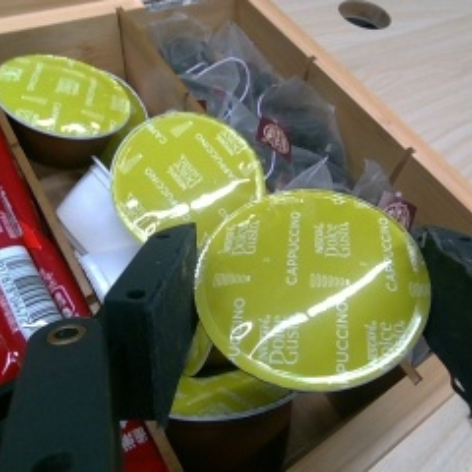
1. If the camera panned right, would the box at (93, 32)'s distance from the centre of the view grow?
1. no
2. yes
2.
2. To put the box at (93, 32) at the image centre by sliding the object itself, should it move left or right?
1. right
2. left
1.
